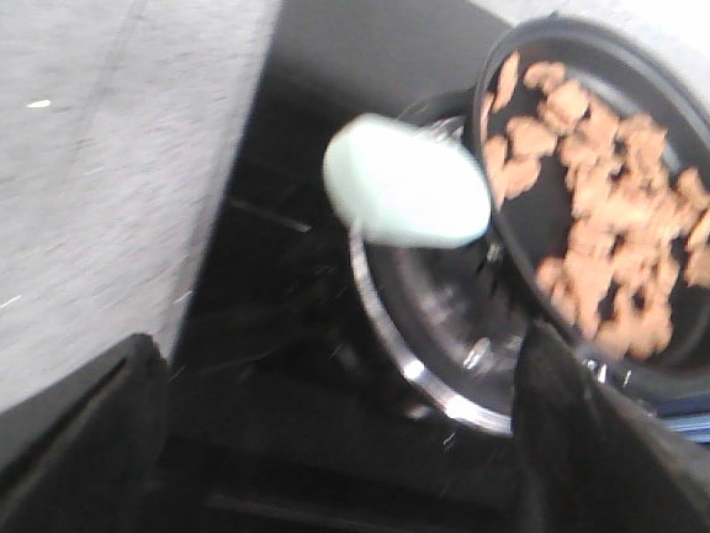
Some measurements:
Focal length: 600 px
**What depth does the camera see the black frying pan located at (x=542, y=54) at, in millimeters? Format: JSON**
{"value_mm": 281}

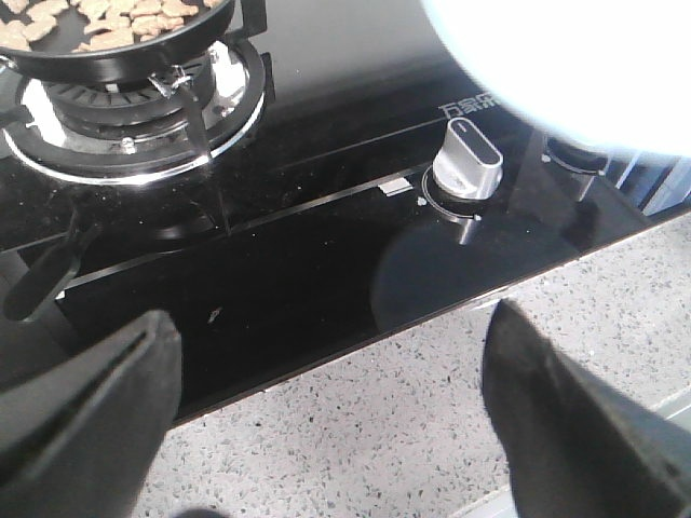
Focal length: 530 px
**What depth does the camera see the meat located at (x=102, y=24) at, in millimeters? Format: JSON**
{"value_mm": 319}

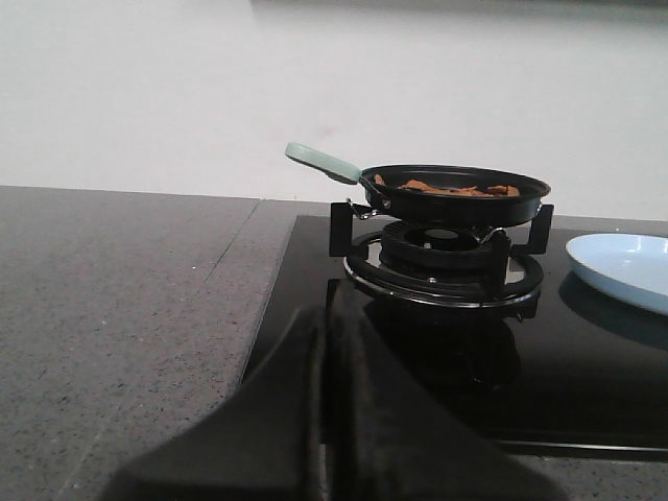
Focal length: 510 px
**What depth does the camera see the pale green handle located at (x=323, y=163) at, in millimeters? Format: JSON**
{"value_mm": 379}

